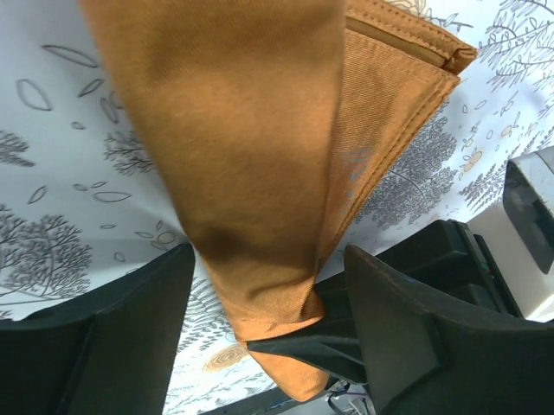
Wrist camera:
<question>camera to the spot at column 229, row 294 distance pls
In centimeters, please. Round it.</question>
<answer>16 cm</answer>
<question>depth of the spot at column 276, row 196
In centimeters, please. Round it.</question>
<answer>13 cm</answer>
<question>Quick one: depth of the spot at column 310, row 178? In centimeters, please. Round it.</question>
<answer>13 cm</answer>
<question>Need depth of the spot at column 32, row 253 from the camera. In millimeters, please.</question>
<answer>114 mm</answer>
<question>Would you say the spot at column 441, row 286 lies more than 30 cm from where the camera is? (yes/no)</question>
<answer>No</answer>
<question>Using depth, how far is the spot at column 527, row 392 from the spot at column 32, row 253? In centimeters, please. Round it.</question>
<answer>14 cm</answer>
